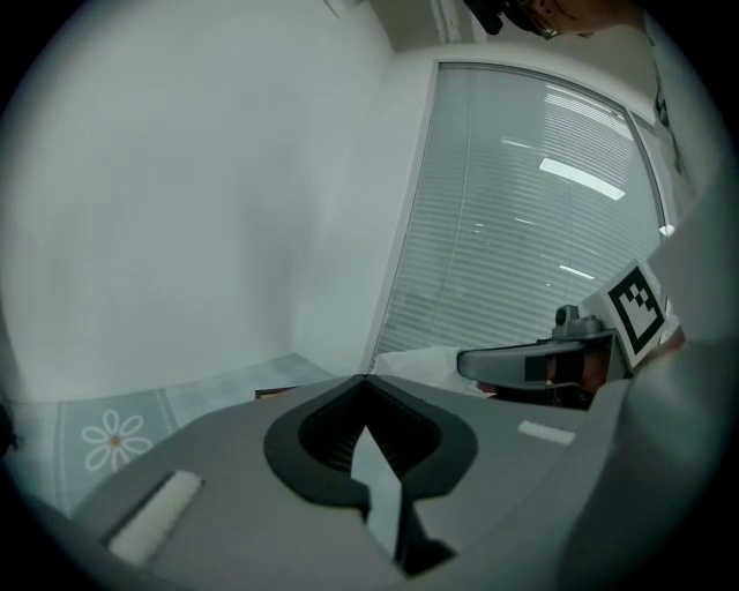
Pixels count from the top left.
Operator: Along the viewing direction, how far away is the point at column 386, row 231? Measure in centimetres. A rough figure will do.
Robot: 54 centimetres.
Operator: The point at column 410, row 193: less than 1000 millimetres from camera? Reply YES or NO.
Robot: YES.
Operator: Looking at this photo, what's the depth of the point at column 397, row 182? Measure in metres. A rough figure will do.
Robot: 0.53 metres.
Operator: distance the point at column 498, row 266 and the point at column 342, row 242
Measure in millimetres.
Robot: 504 millimetres.
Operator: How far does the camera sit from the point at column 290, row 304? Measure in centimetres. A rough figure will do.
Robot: 57 centimetres.
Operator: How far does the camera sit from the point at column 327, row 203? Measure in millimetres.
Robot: 594 millimetres.
